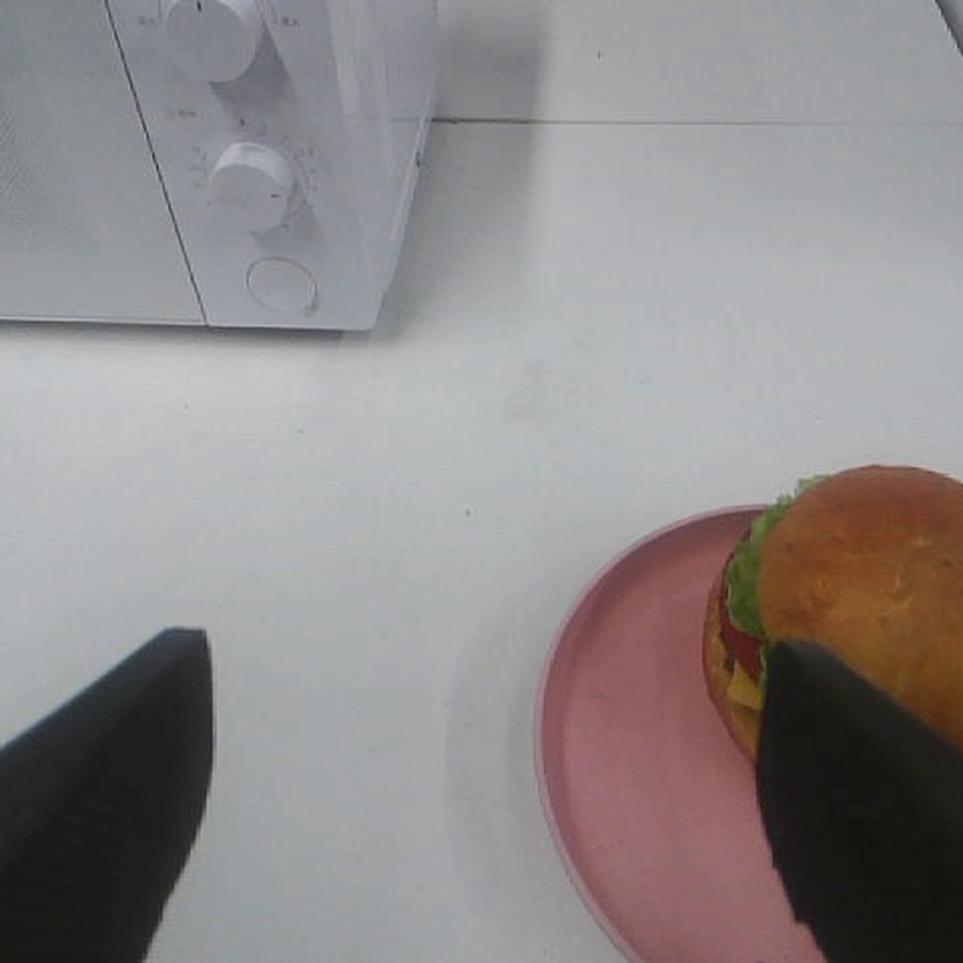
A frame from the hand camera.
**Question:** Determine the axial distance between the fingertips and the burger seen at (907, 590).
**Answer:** 6.8 in.

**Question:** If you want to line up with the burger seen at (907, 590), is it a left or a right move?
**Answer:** Right.

